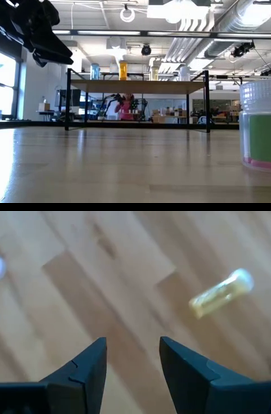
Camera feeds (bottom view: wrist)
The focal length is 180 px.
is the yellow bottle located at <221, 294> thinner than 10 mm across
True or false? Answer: false
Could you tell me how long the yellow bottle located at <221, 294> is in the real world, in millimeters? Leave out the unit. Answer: 83
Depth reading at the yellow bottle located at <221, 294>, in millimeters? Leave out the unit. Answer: 216
